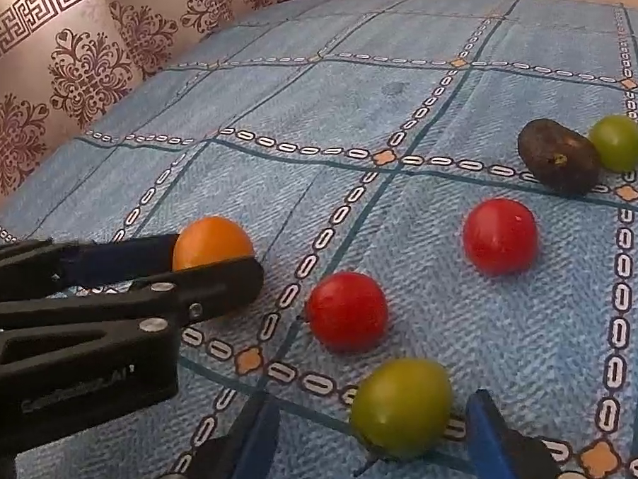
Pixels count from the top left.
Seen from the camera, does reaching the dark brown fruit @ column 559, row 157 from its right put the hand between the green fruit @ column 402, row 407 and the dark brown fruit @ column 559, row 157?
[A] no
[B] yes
A
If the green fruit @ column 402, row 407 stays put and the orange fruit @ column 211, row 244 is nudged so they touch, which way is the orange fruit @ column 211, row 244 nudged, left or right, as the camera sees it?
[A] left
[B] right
B
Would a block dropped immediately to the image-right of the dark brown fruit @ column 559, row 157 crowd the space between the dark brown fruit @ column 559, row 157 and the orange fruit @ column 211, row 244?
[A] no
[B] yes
A
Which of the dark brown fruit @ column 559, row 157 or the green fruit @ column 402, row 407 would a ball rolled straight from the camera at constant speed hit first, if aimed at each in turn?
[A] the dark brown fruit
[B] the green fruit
B
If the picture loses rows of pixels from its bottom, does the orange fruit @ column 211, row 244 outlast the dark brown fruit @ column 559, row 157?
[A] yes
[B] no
B
